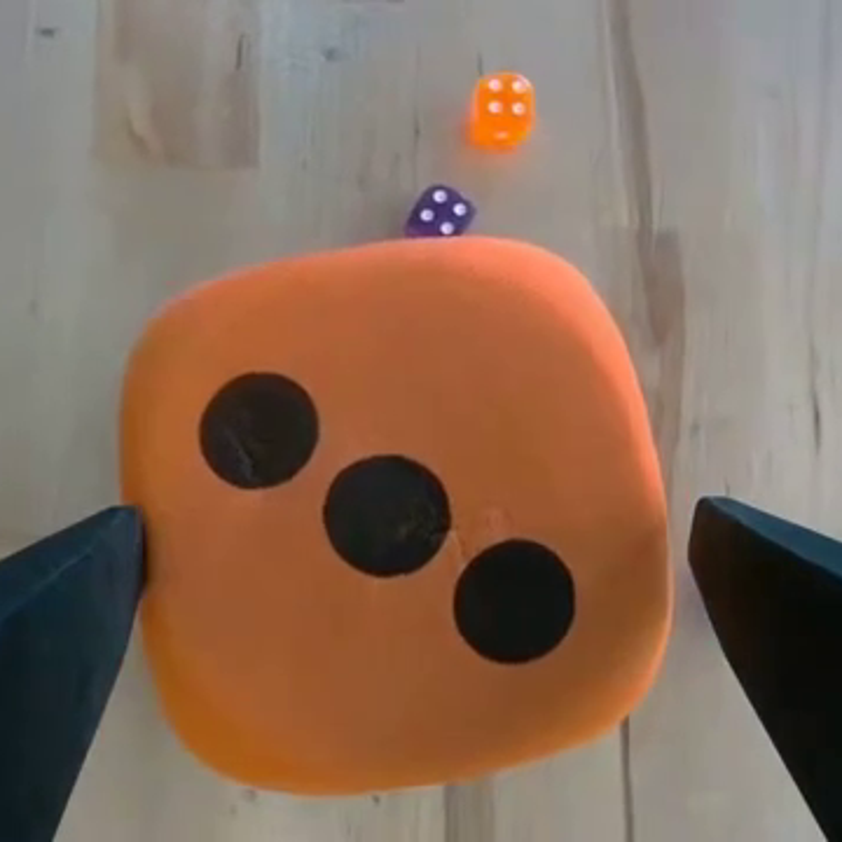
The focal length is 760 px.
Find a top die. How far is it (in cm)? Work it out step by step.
Position in the image: (499, 127)
Edge pixels: (501, 73), (501, 148)
Span in the image = 148 - 73 = 75 px
Actual span ≈ 1.8 cm
Depth = focal length * actual span / span in the image = 760 * 1.8 / 75 = 18.2 cm
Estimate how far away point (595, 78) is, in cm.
20.5
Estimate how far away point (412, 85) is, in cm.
20.2
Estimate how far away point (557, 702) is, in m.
0.107
